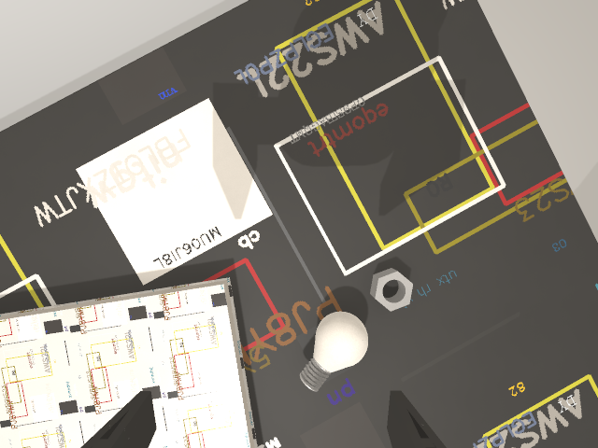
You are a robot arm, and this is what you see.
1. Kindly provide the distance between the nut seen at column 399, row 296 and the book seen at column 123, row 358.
19.6 cm
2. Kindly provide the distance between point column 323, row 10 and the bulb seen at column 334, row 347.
23.8 cm
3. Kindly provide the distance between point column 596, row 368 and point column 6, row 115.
90.0 cm
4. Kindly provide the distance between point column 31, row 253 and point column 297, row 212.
19.5 cm
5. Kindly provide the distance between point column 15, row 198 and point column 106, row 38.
44.1 cm
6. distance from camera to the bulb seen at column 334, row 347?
19.5 cm
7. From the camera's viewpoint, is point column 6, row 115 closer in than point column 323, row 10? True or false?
False
